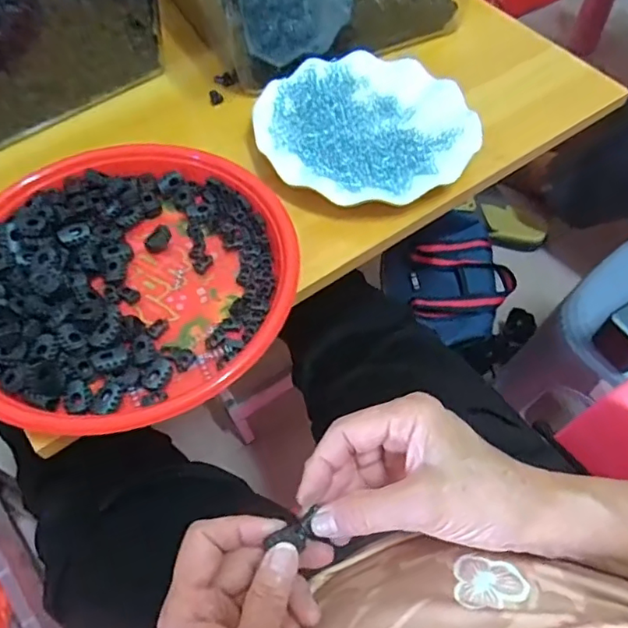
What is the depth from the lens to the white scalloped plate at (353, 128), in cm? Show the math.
Opposite edges: (252, 128), (482, 128)
Real size across the line of sight ≈ 19.8 cm
Size in the image = 482 − 252 = 230 px
Focal length ≈ 560 px
Distance from the camera = focal length × real size / size in the image = 560 × 19.8 / 230 = 48.2 cm
